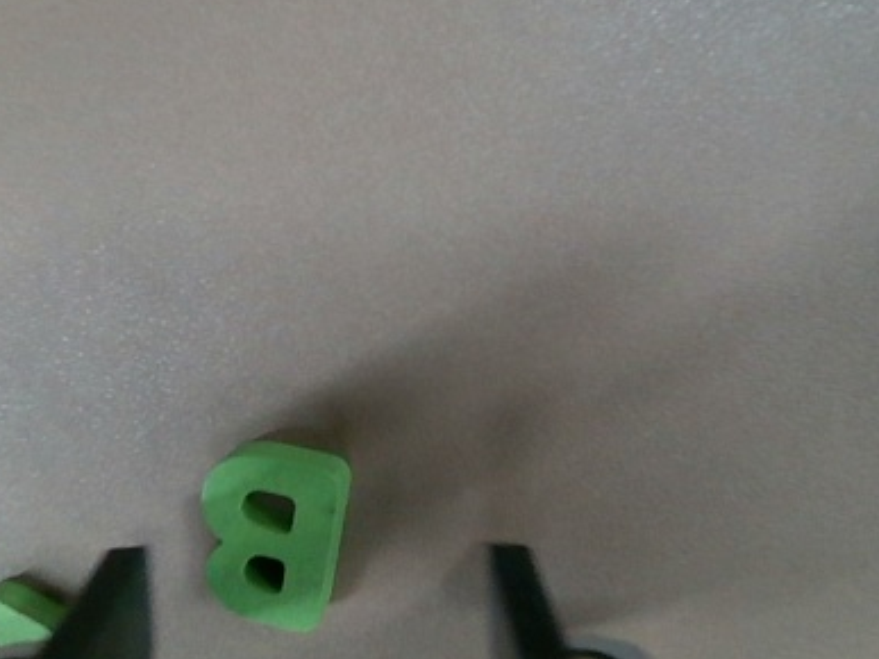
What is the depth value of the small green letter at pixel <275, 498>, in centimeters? ~16 cm
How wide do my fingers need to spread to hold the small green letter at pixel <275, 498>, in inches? ~1 in
